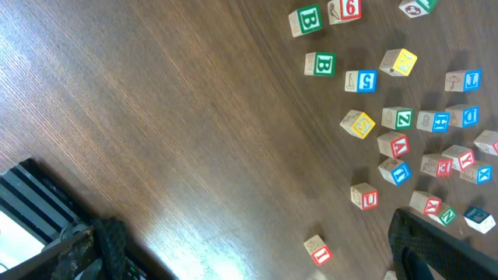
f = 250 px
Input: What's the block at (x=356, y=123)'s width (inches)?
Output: Roughly 1.6 inches.
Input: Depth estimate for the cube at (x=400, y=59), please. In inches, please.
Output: Roughly 14.1 inches.
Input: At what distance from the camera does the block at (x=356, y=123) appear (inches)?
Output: Roughly 14.5 inches.
